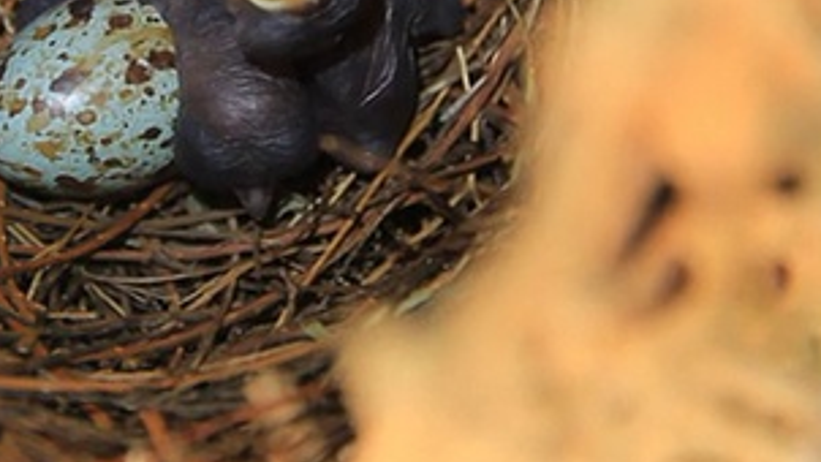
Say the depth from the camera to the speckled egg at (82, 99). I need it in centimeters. Depth: 22.7 cm.
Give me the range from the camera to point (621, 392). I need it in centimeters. About 17.5 cm.
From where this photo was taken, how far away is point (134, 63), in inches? It's about 9.0 in away.
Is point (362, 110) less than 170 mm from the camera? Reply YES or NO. NO.
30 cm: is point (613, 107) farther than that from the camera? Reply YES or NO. NO.
